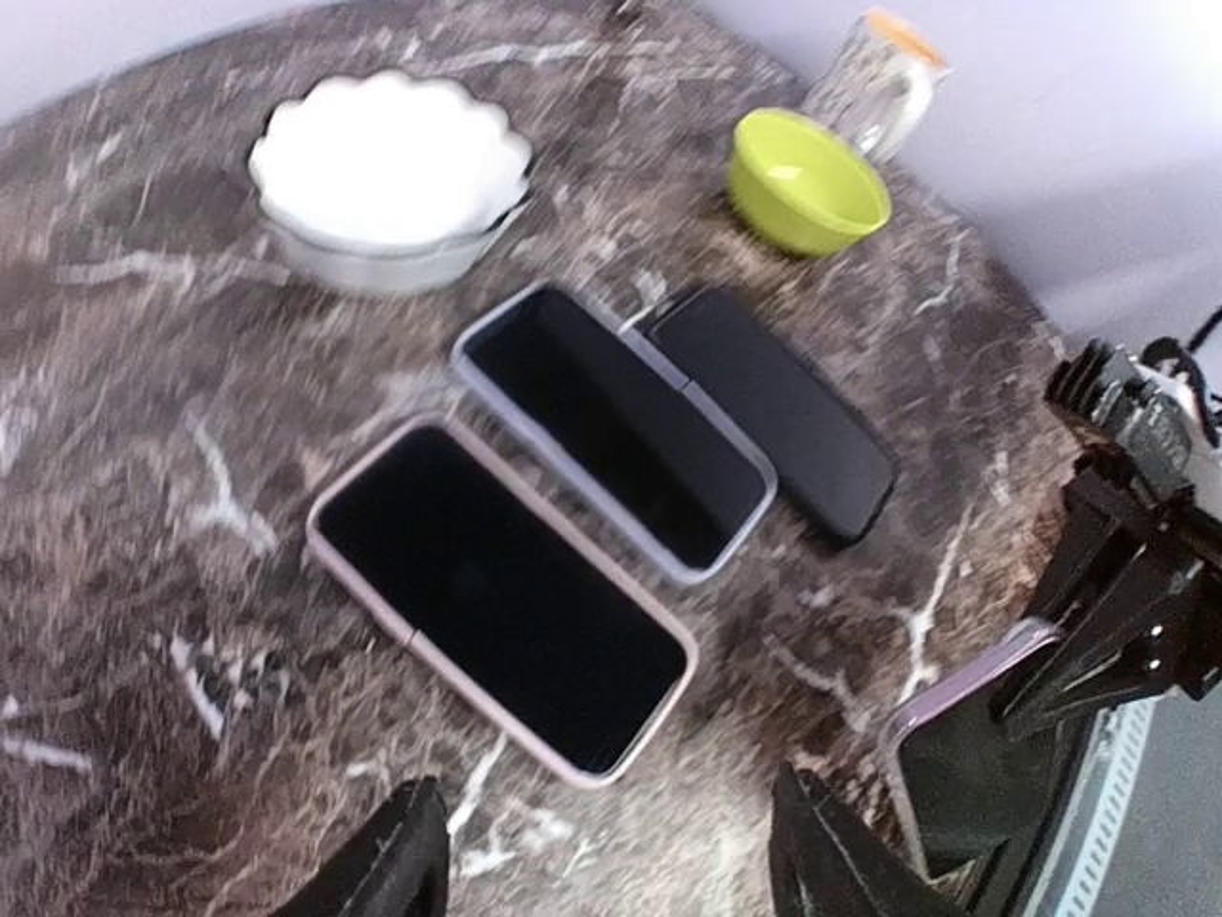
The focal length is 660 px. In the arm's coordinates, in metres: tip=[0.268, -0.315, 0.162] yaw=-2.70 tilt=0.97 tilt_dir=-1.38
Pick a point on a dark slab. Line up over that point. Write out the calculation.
Dark slab: pixel (188, 386)
Where the gripper would land: (474, 800)
Offset right in the image ≈ -0.138 m
Offset up in the image ≈ 0.150 m
Image right, in the arm's axes = (cos(yaw), sin(yaw)) = (cos(-2.70), sin(-2.70)) = (-0.904, -0.427)
Image up, in the arm's axes = (-sin(yaw), cos(yaw)) = (0.427, -0.904)
Move = offset right × image right + offset up × image up = -0.138 × (-0.904, -0.427) + 0.150 × (0.427, -0.904) = (0.189, -0.077) m
Goal = tip + move = (0.268, -0.315) + (0.189, -0.077) = (0.457, -0.392) m
Length of the move = √(0.189² + (-0.077)²) = 0.204 m
Lined up before moving (within 0.02 m)? 0.204 ≥ 0.02, so no
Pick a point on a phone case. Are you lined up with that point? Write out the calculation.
Phone case: pixel (401, 631)
Where the gripper would land: (474, 800)
Offset right in the image ≈ -0.030 m
Offset up in the image ≈ 0.058 m
Image right, in the arm's axes = (cos(yaw), sin(yaw)) = (cos(-2.70), sin(-2.70)) = (-0.904, -0.427)
Image up, in the arm's axes = (-sin(yaw), cos(yaw)) = (0.427, -0.904)
Move = offset right × image right + offset up × image up = -0.030 × (-0.904, -0.427) + 0.058 × (0.427, -0.904) = (0.052, -0.040) m
Goal = tip + move = (0.268, -0.315) + (0.052, -0.040) = (0.320, -0.355) m
Length of the move = √(0.052² + (-0.040)²) = 0.066 m
Lined up (within 0.02 m)? 0.066 ≥ 0.02, so no
